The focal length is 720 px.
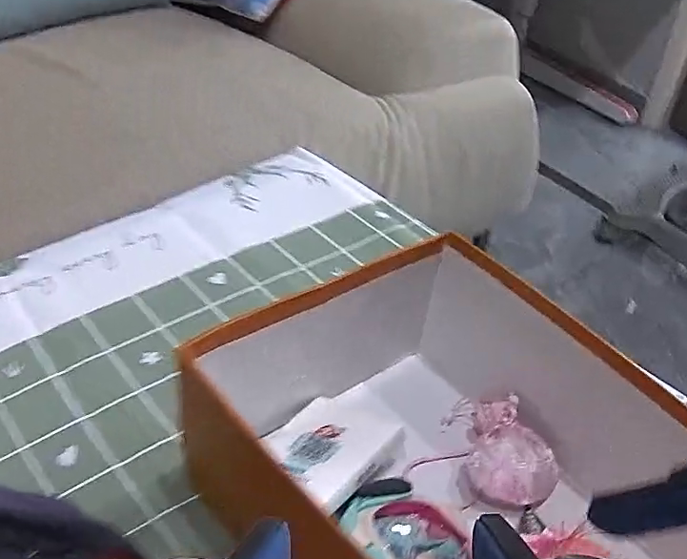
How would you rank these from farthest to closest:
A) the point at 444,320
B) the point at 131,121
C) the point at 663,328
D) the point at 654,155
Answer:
1. the point at 654,155
2. the point at 663,328
3. the point at 131,121
4. the point at 444,320

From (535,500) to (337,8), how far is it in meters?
0.873

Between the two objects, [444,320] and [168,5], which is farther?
[168,5]

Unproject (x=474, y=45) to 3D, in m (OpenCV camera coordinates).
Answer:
(0.198, -0.365, 1.044)

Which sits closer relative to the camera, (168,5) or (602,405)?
(602,405)

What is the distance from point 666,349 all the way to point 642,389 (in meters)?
0.943

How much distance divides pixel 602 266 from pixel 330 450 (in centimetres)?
113.7

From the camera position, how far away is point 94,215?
0.655 meters

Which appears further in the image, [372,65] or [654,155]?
[654,155]

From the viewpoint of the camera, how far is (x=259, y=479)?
0.330 meters

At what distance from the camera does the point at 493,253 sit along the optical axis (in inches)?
54.60

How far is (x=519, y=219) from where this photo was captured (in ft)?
4.937

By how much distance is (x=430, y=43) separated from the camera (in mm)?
1011

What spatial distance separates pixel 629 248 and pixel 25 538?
139.7 centimetres

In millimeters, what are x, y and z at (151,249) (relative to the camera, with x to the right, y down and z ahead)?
(-170, -29, 612)

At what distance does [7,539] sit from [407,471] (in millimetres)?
256

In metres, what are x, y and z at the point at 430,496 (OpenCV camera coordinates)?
(0.055, 0.137, 0.434)

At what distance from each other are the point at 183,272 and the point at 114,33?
587mm

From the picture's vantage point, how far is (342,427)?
435 millimetres

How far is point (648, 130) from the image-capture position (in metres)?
2.044

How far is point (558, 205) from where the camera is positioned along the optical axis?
1.576m

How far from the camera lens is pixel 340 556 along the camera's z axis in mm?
286

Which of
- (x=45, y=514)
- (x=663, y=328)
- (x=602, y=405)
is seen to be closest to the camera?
(x=45, y=514)
